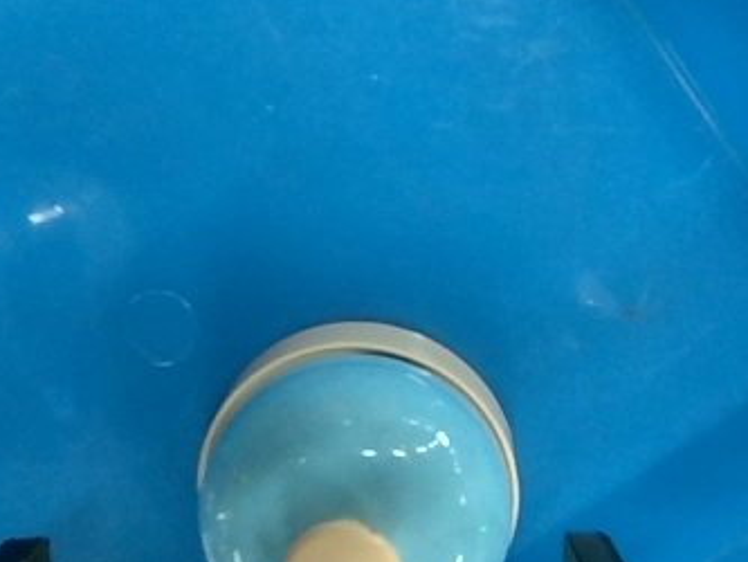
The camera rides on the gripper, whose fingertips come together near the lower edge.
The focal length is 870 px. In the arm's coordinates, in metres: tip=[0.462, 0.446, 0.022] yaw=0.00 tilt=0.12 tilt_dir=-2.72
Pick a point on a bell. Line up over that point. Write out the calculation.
Bell: at (356, 495)
Spot straight below the gripper: (307, 551)
Offset right in the picture ≈ 0.012 m
Offset up in the picture ≈ 0.022 m
Picture right, in the arm's axes = (cos(yaw), sin(yaw)) = (cos(0.00), sin(0.00)) = (1.000, 0.000)
Picture up, in the arm's axes = (-sin(yaw), cos(yaw)) = (0.000, 1.000)
Move = offset right × picture right + offset up × picture up = 0.012 × (1.000, 0.000) + 0.022 × (0.000, 1.000) = (0.012, 0.022) m
Target = tip + move = (0.462, 0.446) + (0.012, 0.022) = (0.474, 0.468) m
Distance to move = √(0.012² + 0.022²) = 0.025 m
Lined up before the move (within 0.02 m)? 0.025 ≥ 0.02, so no
